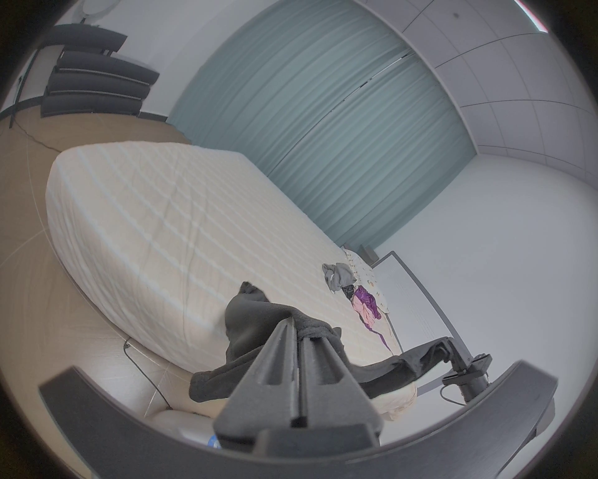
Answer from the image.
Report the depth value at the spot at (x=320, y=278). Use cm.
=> Roughly 85.0 cm from the viewpoint.
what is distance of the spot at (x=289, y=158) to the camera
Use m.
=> 1.689 m or so.
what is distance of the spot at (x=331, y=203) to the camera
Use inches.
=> The camera is 74.7 in from the spot at (x=331, y=203).
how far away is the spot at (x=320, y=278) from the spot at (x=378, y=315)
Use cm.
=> Around 51.9 cm.
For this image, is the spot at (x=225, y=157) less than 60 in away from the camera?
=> yes
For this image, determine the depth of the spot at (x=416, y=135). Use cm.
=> Close to 145.6 cm.
